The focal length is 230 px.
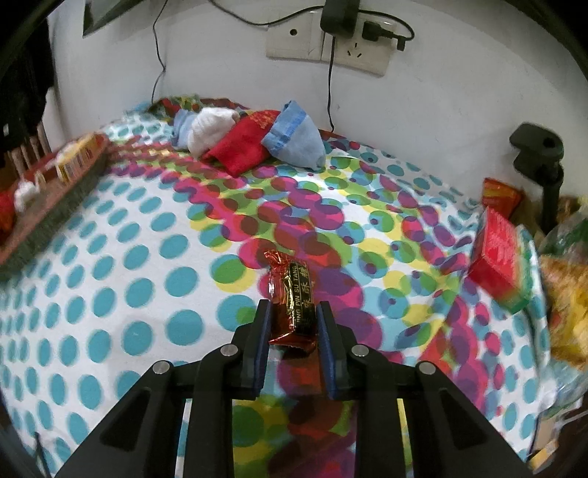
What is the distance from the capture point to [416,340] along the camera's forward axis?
10.8 centimetres

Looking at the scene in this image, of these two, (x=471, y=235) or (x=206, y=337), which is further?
(x=471, y=235)

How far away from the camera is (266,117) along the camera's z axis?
0.721ft

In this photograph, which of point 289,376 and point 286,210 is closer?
point 289,376

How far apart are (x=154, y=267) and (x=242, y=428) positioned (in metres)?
0.123

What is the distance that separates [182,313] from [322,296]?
9.1 centimetres

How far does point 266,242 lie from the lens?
0.168 m

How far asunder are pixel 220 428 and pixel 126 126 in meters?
0.485

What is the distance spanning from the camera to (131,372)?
0.307 ft

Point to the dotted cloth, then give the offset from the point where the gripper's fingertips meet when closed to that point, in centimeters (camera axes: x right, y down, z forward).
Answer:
(121, 279), offset (-13.0, -1.3, 0.3)

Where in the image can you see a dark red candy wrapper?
(292, 300)

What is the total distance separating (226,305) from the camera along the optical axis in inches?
5.21

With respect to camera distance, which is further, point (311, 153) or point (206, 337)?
point (311, 153)

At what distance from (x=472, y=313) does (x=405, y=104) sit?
0.843 ft

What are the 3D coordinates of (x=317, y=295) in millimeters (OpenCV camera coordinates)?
(15, 30, 143)

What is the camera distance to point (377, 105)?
243 millimetres

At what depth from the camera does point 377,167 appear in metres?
0.263

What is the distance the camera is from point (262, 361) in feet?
0.262

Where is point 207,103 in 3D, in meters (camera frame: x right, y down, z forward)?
(-0.160, -0.269, 0.332)
